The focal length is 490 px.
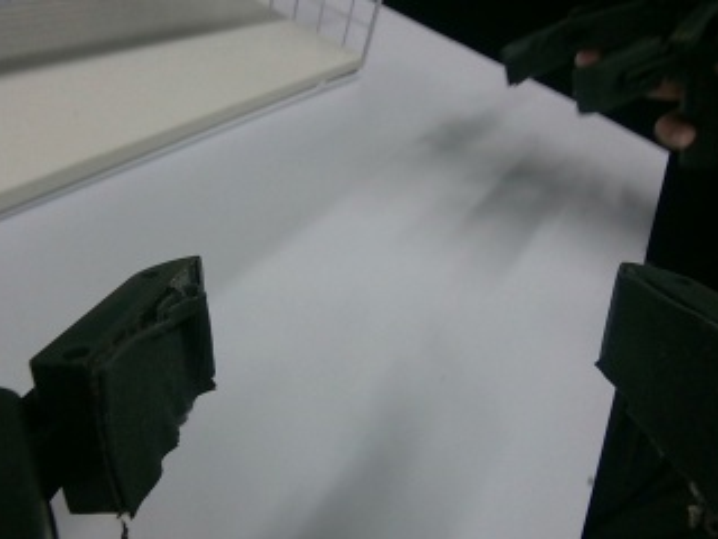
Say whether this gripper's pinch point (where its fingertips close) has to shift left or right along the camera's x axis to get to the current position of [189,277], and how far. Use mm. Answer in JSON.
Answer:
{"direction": "left", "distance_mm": 42}

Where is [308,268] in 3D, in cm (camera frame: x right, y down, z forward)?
(-2.4, -0.1, 23.0)

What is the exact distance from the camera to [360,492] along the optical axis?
0.163 meters

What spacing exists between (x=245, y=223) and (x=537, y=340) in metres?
0.154

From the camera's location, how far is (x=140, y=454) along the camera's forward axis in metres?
0.072

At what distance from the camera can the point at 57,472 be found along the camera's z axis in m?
0.065

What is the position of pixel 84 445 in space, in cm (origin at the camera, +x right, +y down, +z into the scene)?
(-3.6, 2.3, 6.4)

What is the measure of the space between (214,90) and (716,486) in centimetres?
29.9

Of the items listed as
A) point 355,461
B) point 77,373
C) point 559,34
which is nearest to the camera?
point 77,373

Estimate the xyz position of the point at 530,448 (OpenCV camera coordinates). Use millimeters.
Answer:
(68, 71, 193)

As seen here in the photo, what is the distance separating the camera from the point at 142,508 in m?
0.143

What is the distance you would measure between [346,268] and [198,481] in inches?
4.60

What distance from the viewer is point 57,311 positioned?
180 millimetres

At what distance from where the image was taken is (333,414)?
181 millimetres

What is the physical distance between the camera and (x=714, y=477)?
7.0 cm

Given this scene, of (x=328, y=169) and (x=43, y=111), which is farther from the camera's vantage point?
(x=328, y=169)

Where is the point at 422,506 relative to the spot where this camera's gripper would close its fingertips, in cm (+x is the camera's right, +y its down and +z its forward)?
(1.2, 7.3, 5.2)

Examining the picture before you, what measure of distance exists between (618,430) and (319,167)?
206 millimetres

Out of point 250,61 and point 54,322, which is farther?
point 250,61

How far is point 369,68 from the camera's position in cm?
41.6

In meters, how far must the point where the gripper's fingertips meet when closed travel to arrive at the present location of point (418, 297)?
0.124

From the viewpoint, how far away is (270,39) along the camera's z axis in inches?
14.42

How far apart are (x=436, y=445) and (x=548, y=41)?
0.248 meters

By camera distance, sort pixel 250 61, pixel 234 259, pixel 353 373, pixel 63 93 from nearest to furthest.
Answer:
pixel 353 373 < pixel 234 259 < pixel 63 93 < pixel 250 61

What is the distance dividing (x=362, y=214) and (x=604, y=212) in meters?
0.192

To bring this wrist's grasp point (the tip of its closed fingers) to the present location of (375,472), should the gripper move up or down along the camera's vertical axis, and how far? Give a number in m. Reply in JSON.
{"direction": "down", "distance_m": 0.063}

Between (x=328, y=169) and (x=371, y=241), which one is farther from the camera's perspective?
(x=328, y=169)
